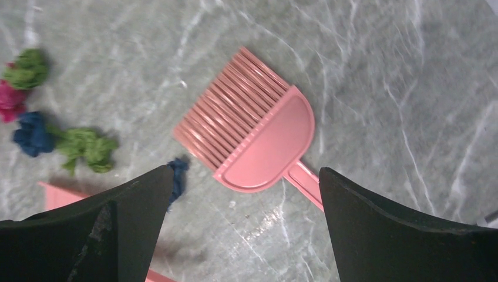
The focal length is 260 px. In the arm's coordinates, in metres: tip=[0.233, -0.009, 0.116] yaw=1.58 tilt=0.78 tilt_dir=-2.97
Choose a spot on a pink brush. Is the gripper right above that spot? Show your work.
Pink brush: at (246, 128)
Spot straight below the gripper: (265, 148)
Gap right in the image ≈ -0.020 m
Gap up in the image ≈ 0.019 m
Image right, in the arm's axes = (cos(yaw), sin(yaw)) = (cos(1.58), sin(1.58)) = (-0.009, 1.000)
Image up, in the arm's axes = (-sin(yaw), cos(yaw)) = (-1.000, -0.009)
Move = gap right × image right + gap up × image up = -0.020 × (-0.009, 1.000) + 0.019 × (-1.000, -0.009) = (-0.019, -0.020) m
Target = tip + move = (0.233, -0.009) + (-0.019, -0.020) = (0.214, -0.029) m
Length of the move = √((-0.019)² + (-0.020)²) = 0.028 m
Lined up (within 0.02 m)? 0.028 ≥ 0.02, so no
